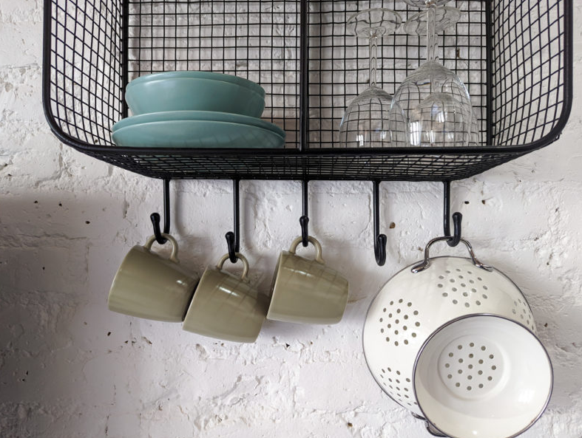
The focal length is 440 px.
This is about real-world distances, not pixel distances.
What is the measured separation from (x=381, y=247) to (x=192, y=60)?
51 cm

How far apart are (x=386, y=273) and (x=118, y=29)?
2.25 ft

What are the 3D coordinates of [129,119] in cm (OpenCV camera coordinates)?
(-22, -14, 59)

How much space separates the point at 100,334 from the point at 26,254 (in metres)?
0.21

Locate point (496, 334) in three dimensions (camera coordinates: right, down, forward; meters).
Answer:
(0.34, 0.19, 0.72)

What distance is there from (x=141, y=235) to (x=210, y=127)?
37 centimetres

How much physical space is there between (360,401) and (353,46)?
674 mm

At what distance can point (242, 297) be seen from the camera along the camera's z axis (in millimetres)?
746

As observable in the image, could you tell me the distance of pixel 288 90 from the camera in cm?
83

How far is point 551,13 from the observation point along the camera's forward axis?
30.6 inches

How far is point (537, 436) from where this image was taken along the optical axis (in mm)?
827

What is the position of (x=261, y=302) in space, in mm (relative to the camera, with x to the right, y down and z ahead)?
(-52, 147, 770)

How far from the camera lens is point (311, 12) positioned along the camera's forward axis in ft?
2.70

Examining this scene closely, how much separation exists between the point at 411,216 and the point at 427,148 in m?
0.28

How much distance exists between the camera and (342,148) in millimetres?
593

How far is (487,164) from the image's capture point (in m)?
0.67

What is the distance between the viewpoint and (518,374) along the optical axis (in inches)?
28.1

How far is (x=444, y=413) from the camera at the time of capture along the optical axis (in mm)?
703
